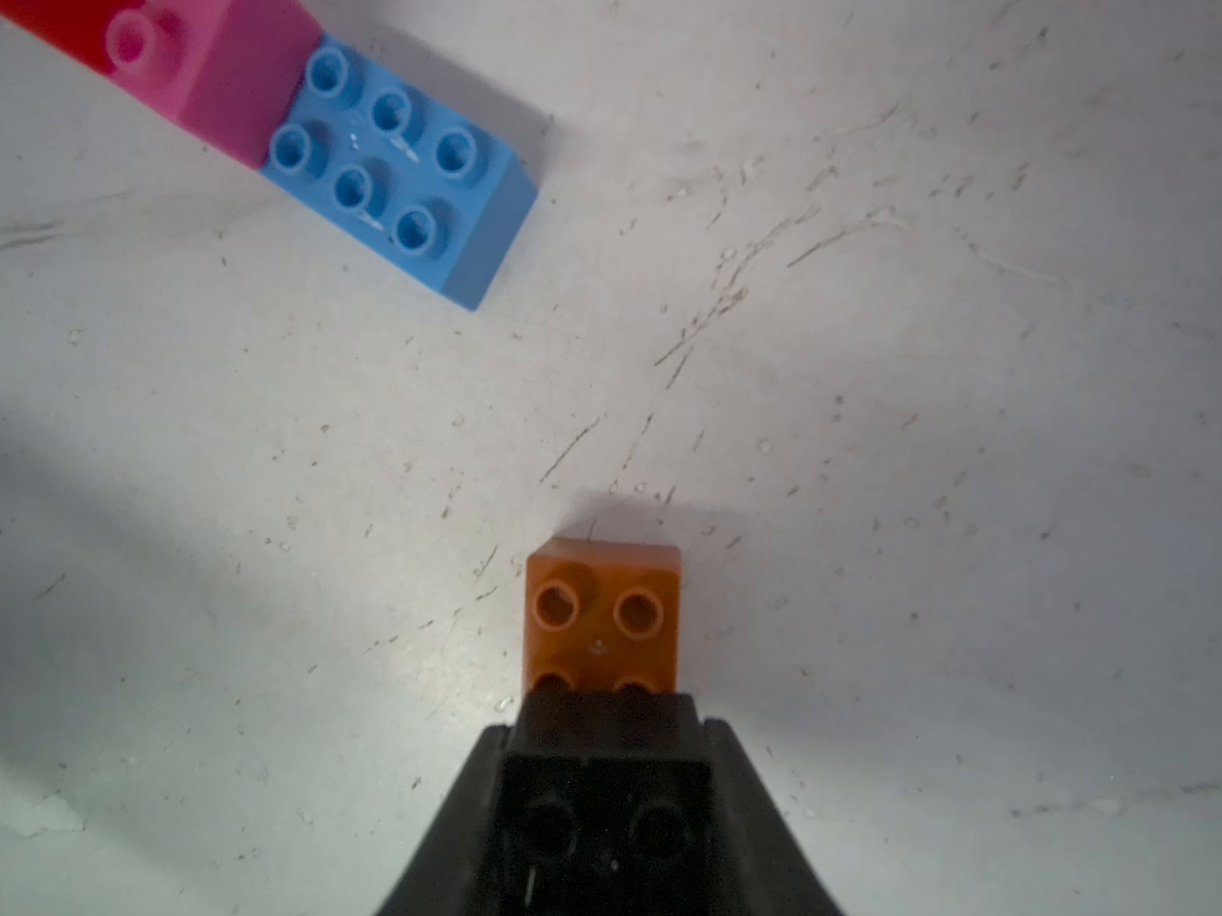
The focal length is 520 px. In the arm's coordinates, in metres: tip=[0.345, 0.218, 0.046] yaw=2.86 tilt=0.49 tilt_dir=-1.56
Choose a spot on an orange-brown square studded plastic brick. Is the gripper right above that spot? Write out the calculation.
Orange-brown square studded plastic brick: pixel (602, 590)
Where the gripper would land: (604, 753)
Error right in the image ≈ -0.002 m
Error up in the image ≈ 0.025 m
Image right, in the arm's axes = (cos(yaw), sin(yaw)) = (cos(2.86), sin(2.86)) = (-0.961, 0.278)
Image up, in the arm's axes = (-sin(yaw), cos(yaw)) = (-0.278, -0.961)
Move = error right × image right + error up × image up = -0.002 × (-0.961, 0.278) + 0.025 × (-0.278, -0.961) = (-0.005, -0.025) m
Goal = tip + move = (0.345, 0.218) + (-0.005, -0.025) = (0.340, 0.193) m
Length of the move = √((-0.005)² + (-0.025)²) = 0.025 m
Lined up (within 0.02 m)? 0.025 ≥ 0.02, so no
